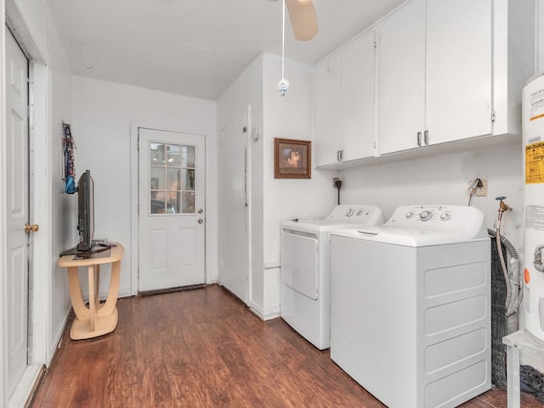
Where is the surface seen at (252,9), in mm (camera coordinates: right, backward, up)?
(-139, -2042, 1439)

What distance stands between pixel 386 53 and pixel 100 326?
10.5 ft

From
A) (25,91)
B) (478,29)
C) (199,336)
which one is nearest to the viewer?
(478,29)

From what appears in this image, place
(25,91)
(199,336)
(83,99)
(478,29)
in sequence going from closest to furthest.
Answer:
(478,29), (25,91), (199,336), (83,99)

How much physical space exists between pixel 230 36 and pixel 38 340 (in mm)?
2683

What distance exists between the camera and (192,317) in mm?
2715

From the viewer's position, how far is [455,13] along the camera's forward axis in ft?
5.23

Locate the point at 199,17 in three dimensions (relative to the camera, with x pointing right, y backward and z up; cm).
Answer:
(-56, -216, 145)

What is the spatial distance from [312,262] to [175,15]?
2.18 m

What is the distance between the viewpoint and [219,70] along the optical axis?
9.91ft

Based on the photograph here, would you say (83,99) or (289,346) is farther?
(83,99)

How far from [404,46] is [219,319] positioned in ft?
8.96

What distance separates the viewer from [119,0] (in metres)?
1.97

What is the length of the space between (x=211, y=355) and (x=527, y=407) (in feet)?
6.26

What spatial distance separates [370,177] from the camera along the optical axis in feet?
8.64

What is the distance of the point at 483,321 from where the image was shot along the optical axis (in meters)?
1.59

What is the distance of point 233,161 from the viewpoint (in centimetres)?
329

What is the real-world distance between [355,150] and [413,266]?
125 cm

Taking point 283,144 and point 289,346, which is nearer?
point 289,346

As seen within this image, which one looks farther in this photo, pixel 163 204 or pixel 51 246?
pixel 163 204

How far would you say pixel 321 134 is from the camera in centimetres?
274

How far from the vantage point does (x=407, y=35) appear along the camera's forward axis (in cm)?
188

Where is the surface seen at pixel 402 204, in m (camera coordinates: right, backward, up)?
(1.11, -2.31, 0.00)
